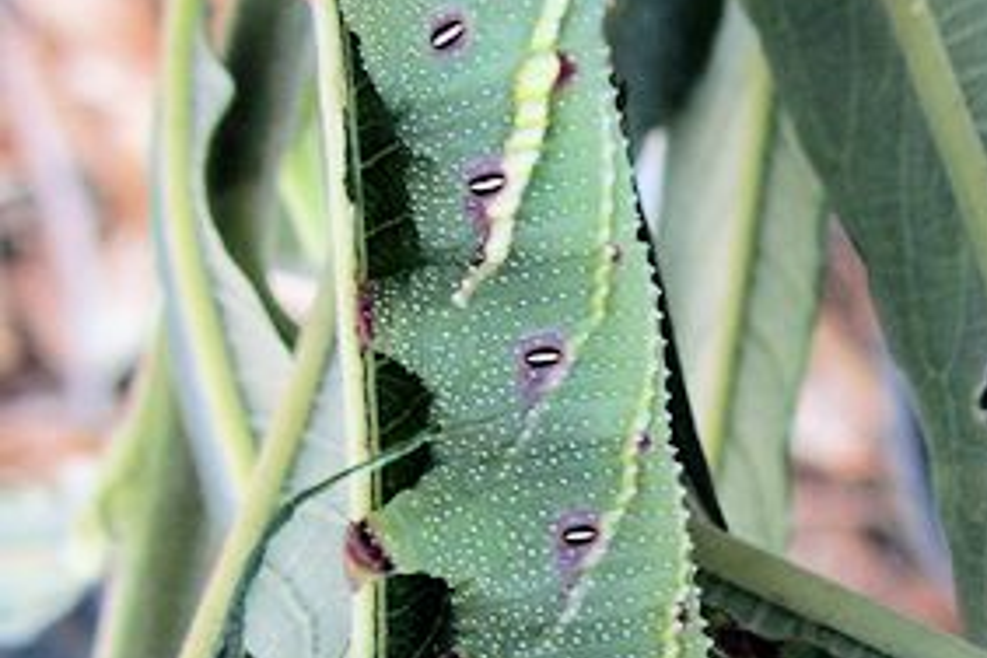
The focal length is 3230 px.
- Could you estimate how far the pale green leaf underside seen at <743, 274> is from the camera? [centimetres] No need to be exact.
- 17 centimeters
